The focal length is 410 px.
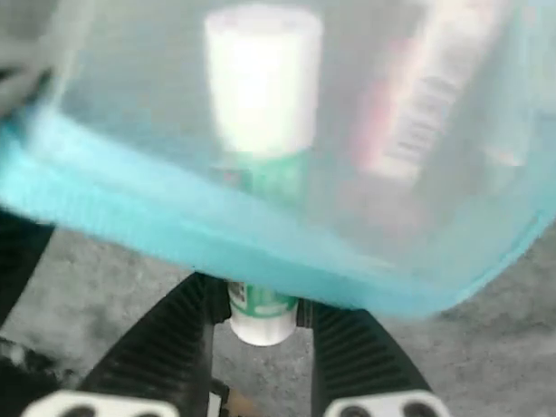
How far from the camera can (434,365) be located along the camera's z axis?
0.705ft

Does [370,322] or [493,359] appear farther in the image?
[493,359]

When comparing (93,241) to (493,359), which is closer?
(93,241)

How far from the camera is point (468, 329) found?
199mm

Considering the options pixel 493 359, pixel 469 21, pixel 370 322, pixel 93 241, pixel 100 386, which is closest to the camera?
pixel 100 386

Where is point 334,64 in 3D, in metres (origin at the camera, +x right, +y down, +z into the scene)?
(0.019, -0.048, 0.135)

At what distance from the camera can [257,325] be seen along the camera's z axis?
116mm

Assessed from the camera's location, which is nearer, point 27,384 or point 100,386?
point 100,386

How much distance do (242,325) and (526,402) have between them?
0.202 metres

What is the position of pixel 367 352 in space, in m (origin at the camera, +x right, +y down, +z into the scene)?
(0.020, 0.033, 0.092)

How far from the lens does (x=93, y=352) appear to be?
227 mm

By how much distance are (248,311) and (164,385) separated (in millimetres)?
36

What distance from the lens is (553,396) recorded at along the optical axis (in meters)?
0.223

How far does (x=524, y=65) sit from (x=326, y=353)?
11.2 cm

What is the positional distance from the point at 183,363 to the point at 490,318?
6.45 inches

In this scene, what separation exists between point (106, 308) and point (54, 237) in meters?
0.046

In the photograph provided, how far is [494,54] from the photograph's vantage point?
0.131m

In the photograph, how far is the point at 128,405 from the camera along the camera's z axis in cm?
7.5

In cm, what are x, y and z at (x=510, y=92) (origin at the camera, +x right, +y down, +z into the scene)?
(7.8, -3.9, 13.6)

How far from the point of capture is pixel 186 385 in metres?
0.083

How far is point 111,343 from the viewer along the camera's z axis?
0.729 ft

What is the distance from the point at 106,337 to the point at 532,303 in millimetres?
213

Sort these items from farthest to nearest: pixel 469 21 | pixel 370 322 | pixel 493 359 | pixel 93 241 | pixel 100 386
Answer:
pixel 493 359
pixel 93 241
pixel 469 21
pixel 370 322
pixel 100 386
